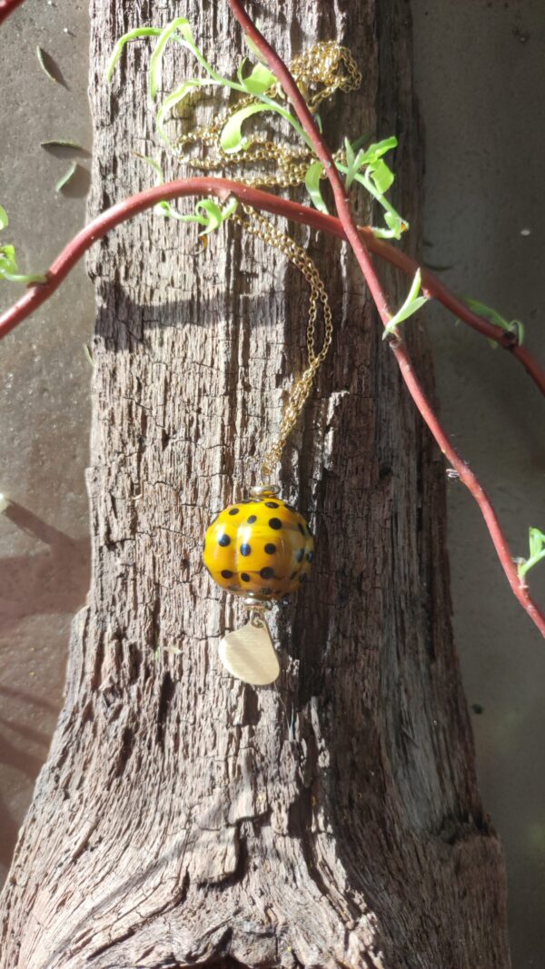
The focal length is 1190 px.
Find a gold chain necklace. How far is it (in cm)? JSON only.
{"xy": [268, 521], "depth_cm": 21.3}
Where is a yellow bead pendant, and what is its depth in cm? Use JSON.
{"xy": [259, 548], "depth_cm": 21.2}
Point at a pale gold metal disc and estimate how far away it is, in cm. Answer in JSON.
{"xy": [250, 654], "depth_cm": 22.0}
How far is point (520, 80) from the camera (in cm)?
29.4
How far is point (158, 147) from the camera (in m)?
0.240
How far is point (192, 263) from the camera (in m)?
0.237
